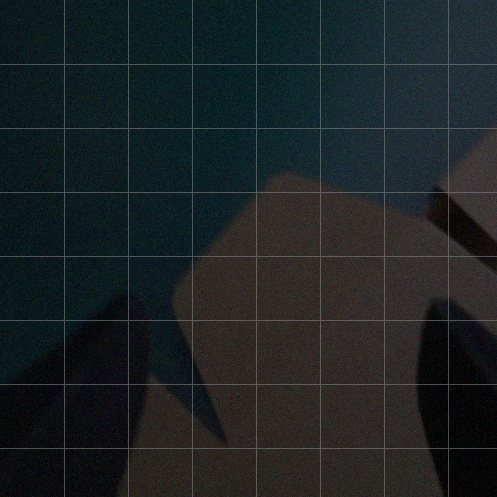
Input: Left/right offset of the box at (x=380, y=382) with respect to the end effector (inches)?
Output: Taken left-right from the claw, the box at (x=380, y=382) is located 2.2in to the right.
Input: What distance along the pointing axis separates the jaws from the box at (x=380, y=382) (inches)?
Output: Projected onto the approach axis, the distance from the fingertips to the box at (x=380, y=382) comes to 7.4in.
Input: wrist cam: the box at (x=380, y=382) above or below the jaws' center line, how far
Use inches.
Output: In the gripper frame, the vertical correction needed to align with the box at (x=380, y=382) is 6.4in down.
